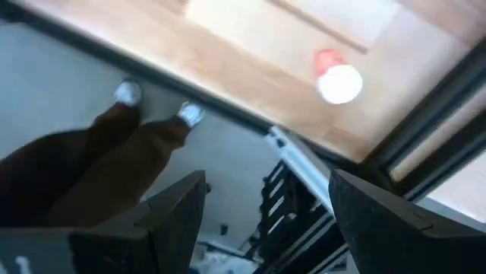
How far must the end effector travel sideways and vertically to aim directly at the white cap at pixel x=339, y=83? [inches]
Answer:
right by 2.2 inches, up by 1.2 inches
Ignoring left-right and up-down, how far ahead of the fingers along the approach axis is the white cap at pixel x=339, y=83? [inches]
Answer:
3.1 inches
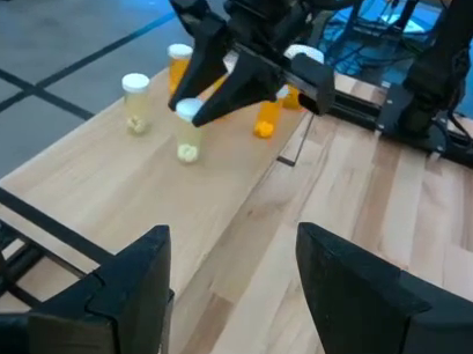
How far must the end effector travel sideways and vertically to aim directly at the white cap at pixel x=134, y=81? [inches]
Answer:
left by 3.0 inches, up by 0.7 inches
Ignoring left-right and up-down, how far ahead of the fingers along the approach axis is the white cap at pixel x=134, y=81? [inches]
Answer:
11.2 inches
